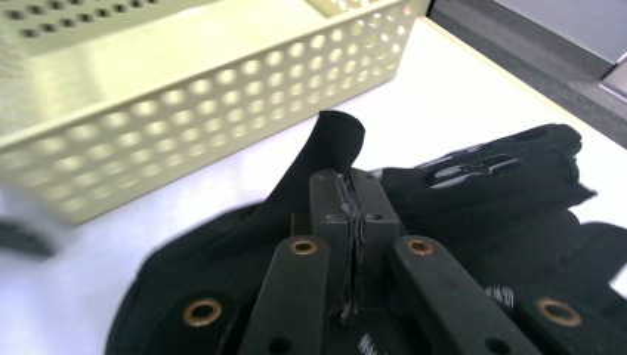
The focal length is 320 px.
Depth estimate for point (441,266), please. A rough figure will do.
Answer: I'd say 66mm.
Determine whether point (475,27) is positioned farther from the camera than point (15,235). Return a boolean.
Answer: True
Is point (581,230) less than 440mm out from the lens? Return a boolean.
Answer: True
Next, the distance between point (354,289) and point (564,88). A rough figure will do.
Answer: It comes to 1703mm.
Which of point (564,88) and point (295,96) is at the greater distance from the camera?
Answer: Farther: point (564,88)
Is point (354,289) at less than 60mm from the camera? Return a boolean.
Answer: False
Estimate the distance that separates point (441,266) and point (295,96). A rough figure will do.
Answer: Around 181mm.
